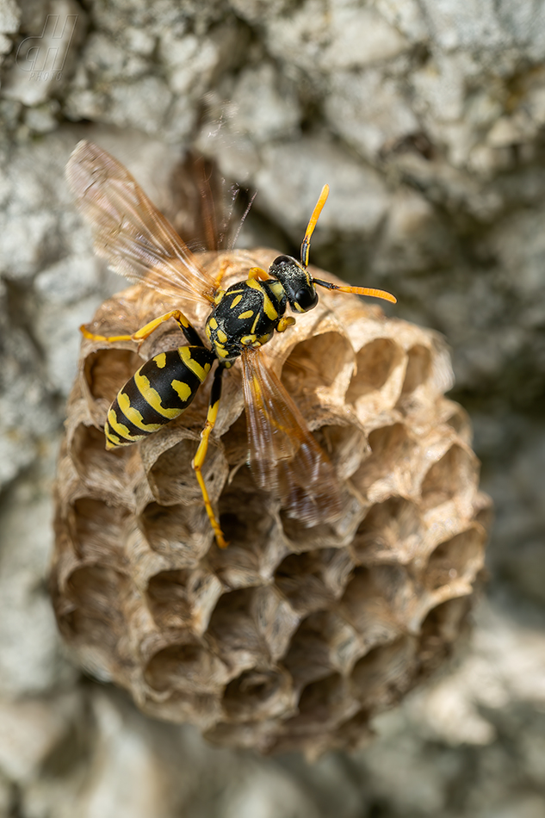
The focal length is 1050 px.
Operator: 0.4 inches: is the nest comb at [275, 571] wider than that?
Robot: Yes.
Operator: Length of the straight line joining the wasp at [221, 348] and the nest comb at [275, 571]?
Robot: About 0.6 inches.
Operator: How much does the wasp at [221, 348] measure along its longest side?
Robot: About 1.0 inches.
